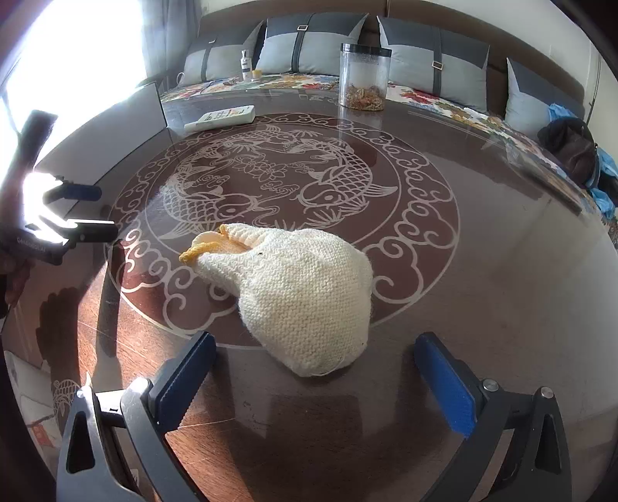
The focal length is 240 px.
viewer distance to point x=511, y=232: 16.2 centimetres
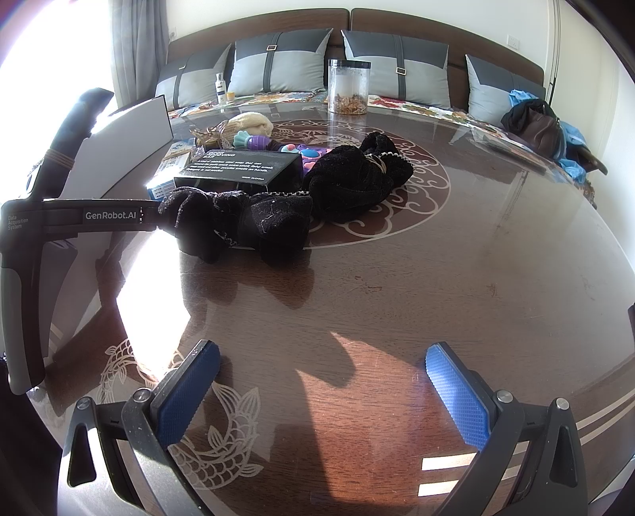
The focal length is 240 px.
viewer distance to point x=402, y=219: 18.2 centimetres
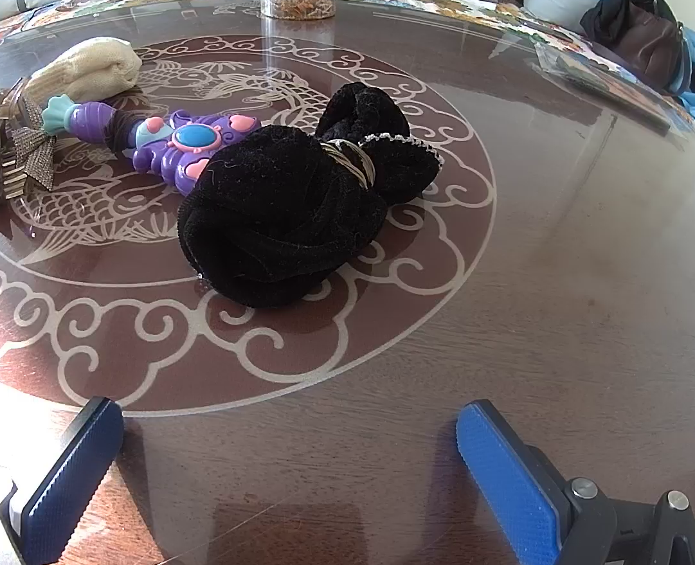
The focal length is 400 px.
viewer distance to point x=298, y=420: 11.2 centimetres
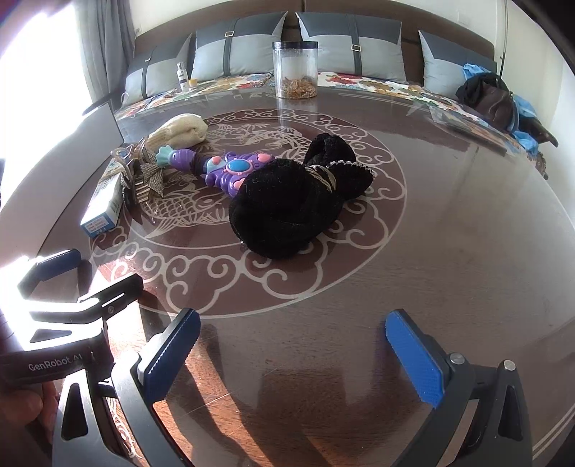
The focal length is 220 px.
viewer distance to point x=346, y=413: 8.3 centimetres
